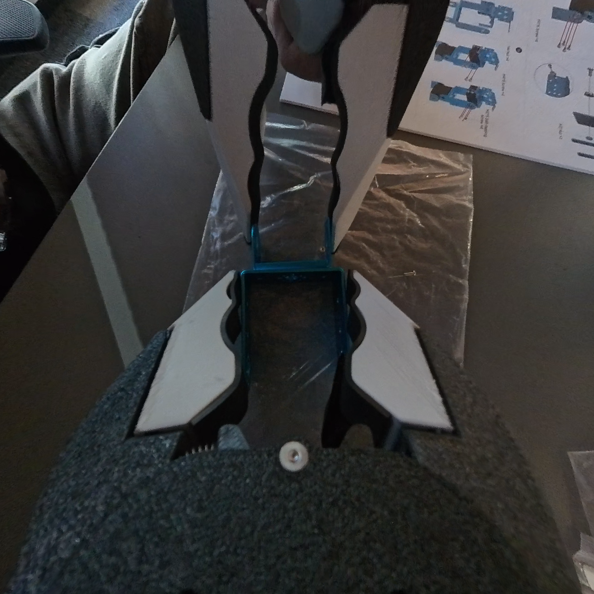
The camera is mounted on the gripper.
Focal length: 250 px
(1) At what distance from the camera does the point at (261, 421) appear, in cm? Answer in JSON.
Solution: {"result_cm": 14.3}
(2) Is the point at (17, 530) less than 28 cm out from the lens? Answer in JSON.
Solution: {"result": true}
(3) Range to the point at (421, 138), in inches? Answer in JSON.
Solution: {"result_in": 7.3}
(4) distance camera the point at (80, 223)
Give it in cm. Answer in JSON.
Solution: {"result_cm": 15.7}
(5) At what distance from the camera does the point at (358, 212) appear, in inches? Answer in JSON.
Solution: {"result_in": 6.7}
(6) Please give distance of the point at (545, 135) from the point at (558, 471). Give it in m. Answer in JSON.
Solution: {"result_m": 0.235}
